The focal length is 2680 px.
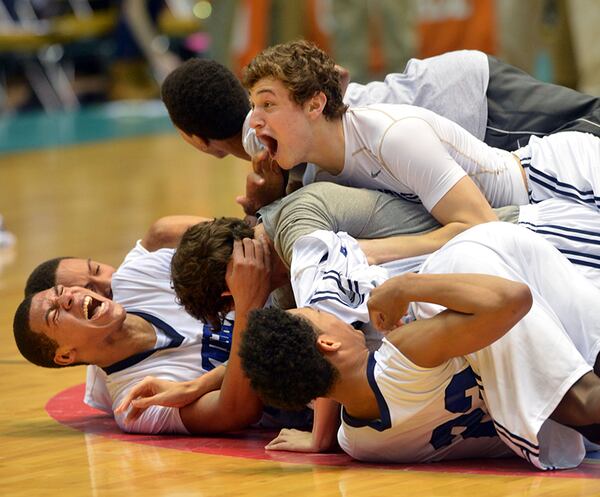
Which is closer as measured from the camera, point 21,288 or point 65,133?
point 21,288

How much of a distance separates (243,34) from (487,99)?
1841cm

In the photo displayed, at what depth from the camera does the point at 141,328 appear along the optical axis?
9.68 meters

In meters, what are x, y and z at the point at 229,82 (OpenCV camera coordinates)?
(-0.28, -0.66, 10.65)

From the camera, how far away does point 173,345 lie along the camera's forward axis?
382 inches

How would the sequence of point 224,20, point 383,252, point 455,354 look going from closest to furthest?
point 455,354 < point 383,252 < point 224,20

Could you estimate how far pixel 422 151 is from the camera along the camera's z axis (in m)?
8.88

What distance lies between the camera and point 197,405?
9156 millimetres

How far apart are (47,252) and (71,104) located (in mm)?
18309

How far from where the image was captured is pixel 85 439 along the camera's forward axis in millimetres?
9133

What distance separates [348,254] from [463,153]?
0.94m

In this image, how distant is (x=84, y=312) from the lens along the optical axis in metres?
9.35

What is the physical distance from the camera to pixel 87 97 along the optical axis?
3600cm

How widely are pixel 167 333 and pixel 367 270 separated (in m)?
1.42

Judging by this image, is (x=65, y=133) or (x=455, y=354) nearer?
(x=455, y=354)

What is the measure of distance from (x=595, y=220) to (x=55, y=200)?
508 inches

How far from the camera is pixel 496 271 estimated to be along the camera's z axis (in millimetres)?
7578

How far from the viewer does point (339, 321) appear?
304 inches

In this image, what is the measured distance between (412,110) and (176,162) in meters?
16.5

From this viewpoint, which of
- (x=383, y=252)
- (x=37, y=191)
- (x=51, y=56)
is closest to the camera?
(x=383, y=252)

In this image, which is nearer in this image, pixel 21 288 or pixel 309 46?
pixel 309 46

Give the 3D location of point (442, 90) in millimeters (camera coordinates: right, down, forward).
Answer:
(576, -638, 10836)

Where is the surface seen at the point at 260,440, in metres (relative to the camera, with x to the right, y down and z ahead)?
(-0.13, 0.64, 9.00)
